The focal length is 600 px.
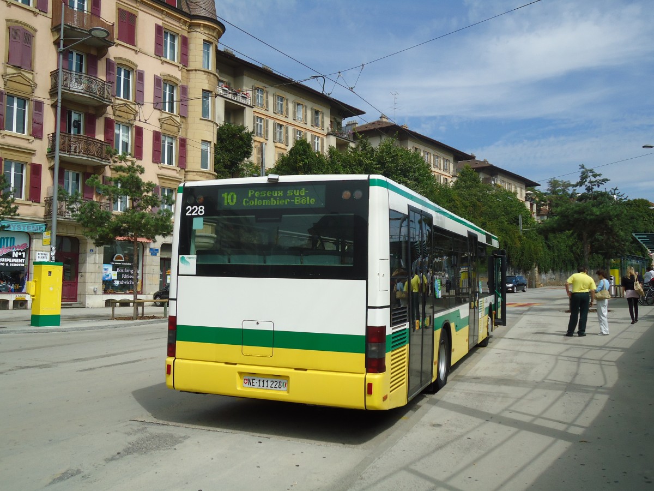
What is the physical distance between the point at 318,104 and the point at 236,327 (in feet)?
177

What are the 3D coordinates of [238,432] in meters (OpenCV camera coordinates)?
(-0.94, 2.00, 6.46)

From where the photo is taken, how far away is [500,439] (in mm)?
6332

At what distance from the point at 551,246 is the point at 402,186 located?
7159 centimetres

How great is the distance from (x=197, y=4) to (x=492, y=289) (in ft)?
108

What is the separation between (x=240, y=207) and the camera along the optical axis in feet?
21.9

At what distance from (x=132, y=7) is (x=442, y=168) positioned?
2039 inches

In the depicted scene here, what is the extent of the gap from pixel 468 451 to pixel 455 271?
178 inches

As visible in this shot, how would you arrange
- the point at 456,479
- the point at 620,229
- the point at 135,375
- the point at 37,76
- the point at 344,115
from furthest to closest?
the point at 344,115 > the point at 37,76 > the point at 620,229 > the point at 135,375 > the point at 456,479

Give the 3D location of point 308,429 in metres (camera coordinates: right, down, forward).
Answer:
(-0.21, 2.04, 6.66)

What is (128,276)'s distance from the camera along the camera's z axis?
35.0 meters

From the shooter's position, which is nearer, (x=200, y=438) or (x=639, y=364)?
(x=200, y=438)

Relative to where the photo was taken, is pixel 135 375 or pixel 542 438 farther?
pixel 135 375

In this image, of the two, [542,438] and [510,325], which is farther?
[510,325]

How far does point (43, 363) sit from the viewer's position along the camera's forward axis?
1168 centimetres

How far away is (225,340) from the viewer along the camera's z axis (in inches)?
257

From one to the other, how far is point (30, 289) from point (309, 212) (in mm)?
17073

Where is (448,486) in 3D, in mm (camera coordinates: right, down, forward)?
(985, 1949, 4863)

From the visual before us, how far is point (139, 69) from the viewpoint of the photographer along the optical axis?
35.8 m

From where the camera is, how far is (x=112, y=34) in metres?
34.2

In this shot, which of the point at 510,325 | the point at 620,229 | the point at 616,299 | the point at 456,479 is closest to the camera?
the point at 456,479

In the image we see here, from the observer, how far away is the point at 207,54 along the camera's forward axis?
40.3 meters

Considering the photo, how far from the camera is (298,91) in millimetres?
55469
